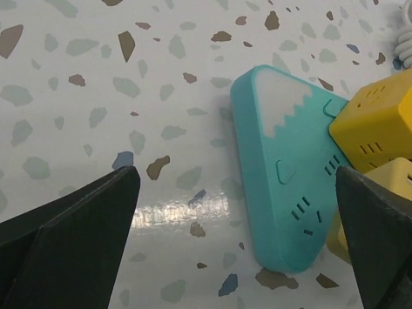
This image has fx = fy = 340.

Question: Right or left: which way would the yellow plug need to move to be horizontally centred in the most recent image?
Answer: Left

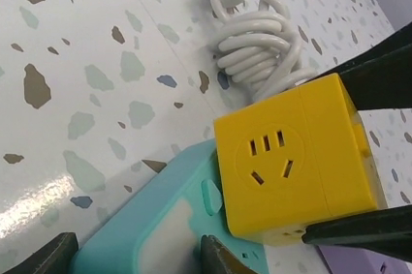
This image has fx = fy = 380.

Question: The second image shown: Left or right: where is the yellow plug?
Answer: Right

